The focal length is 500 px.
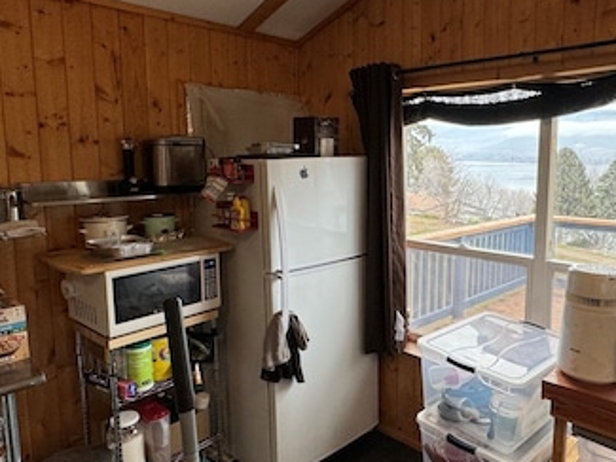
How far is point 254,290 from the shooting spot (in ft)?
7.66

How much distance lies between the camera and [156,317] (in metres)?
2.13

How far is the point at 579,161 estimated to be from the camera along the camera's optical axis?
2.05 meters

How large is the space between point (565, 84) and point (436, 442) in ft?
5.05

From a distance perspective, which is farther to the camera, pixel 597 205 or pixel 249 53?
pixel 249 53

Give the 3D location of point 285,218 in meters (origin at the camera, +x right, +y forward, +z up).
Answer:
(-0.08, 2.24, 0.06)

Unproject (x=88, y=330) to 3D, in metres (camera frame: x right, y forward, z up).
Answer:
(-0.88, 2.16, -0.40)

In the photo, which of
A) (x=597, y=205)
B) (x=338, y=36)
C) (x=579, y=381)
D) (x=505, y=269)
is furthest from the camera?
(x=338, y=36)

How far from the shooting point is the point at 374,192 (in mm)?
2520

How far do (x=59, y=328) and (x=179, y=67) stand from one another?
1.35 meters

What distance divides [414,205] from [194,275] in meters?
1.26

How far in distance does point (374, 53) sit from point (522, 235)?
122 centimetres

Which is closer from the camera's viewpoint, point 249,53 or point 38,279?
point 38,279

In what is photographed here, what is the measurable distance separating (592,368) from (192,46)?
7.64 ft

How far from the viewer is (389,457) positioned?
2654 mm

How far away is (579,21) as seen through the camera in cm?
182

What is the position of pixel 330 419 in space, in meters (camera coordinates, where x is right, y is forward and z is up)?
(0.14, 2.57, -0.96)

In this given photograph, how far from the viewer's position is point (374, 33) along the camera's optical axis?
2585 mm

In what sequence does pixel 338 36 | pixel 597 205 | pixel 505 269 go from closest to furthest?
pixel 597 205
pixel 505 269
pixel 338 36

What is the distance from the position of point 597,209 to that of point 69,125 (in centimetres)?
232

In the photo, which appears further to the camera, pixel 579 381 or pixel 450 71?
pixel 450 71

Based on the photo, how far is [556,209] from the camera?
2.14 m

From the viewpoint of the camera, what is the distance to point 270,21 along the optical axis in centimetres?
274
